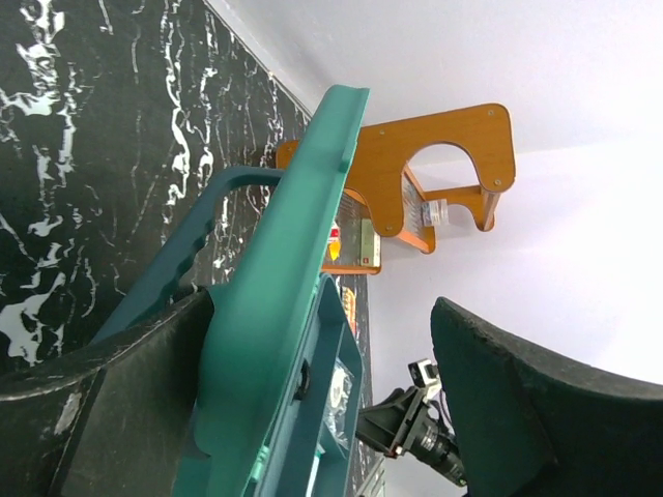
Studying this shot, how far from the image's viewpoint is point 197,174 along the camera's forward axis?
0.41 metres

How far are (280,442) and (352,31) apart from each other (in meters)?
0.50

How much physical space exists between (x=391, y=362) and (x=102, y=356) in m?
0.99

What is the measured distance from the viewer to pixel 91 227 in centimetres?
28.5

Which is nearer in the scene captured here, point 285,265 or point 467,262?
point 285,265

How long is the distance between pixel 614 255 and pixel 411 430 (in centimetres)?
64.2

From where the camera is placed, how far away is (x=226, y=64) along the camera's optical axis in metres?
0.47

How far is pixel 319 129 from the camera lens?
18.7cm

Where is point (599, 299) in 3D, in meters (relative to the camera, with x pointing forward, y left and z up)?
(0.875, -0.600, -0.106)

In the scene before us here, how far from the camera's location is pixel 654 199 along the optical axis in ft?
2.83

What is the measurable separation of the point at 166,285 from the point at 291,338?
0.09 meters

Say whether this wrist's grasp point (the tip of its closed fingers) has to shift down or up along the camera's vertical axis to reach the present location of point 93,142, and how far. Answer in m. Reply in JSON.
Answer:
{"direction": "up", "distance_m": 0.098}

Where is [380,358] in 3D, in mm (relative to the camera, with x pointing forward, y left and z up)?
(1028, -143, -272)

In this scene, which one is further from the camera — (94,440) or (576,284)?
(576,284)

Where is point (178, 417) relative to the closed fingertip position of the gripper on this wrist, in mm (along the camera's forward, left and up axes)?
(-32, 41, -30)

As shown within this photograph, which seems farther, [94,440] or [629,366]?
[629,366]

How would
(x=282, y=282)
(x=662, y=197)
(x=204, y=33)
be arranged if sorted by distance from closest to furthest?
(x=282, y=282), (x=204, y=33), (x=662, y=197)

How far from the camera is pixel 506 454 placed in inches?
3.39

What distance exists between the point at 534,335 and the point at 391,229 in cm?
59.9

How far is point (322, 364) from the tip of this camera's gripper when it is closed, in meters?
0.24

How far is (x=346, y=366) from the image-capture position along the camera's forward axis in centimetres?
43.3

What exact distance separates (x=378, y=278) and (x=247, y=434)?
37.97 inches

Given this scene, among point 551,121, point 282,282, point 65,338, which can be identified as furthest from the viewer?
point 551,121

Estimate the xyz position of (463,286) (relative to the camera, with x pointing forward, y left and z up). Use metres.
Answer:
(0.980, -0.337, -0.085)

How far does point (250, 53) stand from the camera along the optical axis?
1.755 ft

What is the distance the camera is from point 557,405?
2.64 inches

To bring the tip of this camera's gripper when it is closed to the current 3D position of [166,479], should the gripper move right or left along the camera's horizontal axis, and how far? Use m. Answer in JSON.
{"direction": "left", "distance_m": 0.041}
